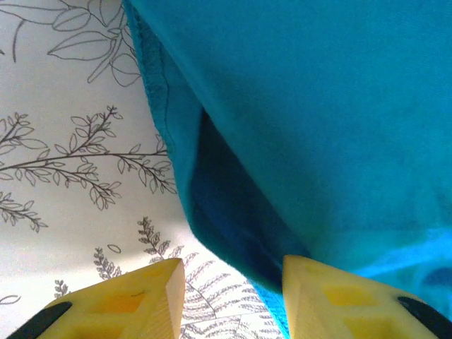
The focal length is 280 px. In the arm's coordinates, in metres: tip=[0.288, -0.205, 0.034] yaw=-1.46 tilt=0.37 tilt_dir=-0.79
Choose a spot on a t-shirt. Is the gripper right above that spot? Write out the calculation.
T-shirt: pixel (318, 126)
Spot straight below the gripper: (226, 256)
Error right in the image ≈ 0.033 m
Error up in the image ≈ 0.048 m
Image right, in the arm's axes = (cos(yaw), sin(yaw)) = (cos(-1.46), sin(-1.46)) = (0.111, -0.994)
Image up, in the arm's axes = (-sin(yaw), cos(yaw)) = (0.994, 0.111)
Move = error right × image right + error up × image up = 0.033 × (0.111, -0.994) + 0.048 × (0.994, 0.111) = (0.051, -0.027) m
New position = tip + move = (0.288, -0.205) + (0.051, -0.027) = (0.339, -0.232) m
Distance to move = √(0.051² + (-0.027)²) = 0.058 m
Lined up (within 0.02 m)? 0.058 ≥ 0.02, so no
